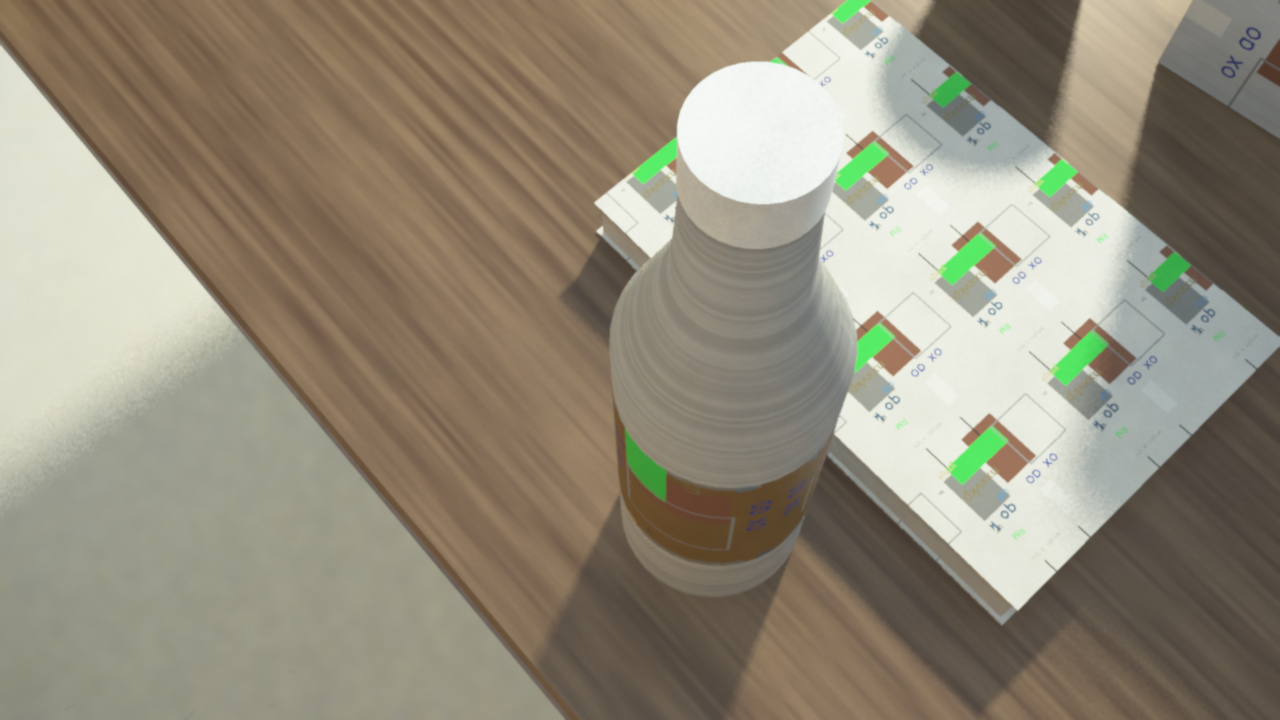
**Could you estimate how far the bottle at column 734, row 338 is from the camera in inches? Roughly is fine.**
12

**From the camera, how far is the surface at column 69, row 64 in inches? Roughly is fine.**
21

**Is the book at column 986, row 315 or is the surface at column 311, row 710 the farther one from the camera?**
surface at column 311, row 710

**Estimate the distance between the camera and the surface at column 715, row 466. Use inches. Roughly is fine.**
13

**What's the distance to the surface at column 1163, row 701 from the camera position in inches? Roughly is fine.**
17

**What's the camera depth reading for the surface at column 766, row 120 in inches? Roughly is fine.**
10

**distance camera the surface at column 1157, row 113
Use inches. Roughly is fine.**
21

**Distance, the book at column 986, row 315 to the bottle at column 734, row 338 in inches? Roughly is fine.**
8

